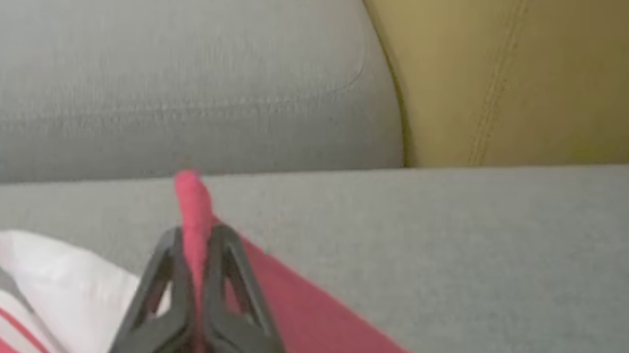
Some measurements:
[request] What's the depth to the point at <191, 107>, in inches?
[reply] approximately 16.7in
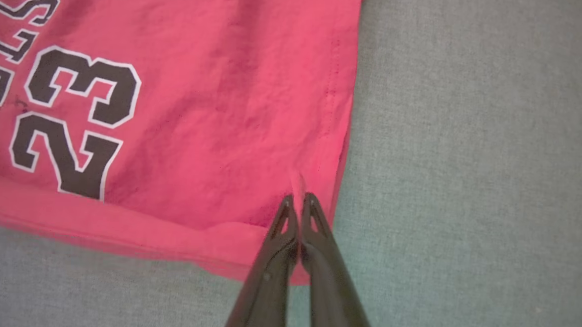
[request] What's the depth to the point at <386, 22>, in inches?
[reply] approximately 7.2in
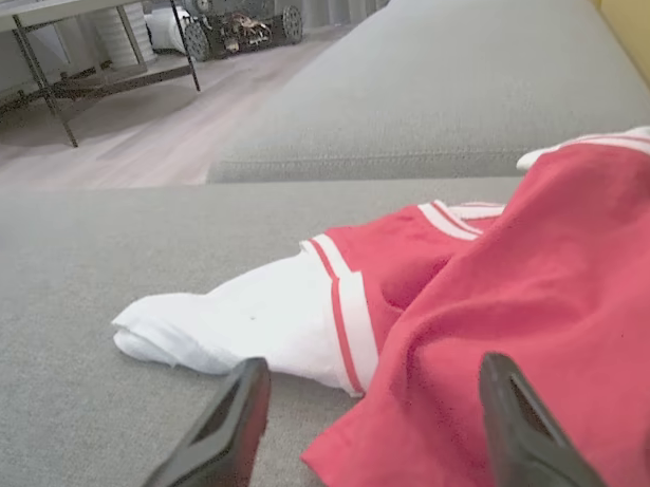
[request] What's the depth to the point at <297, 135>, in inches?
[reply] approximately 25.8in
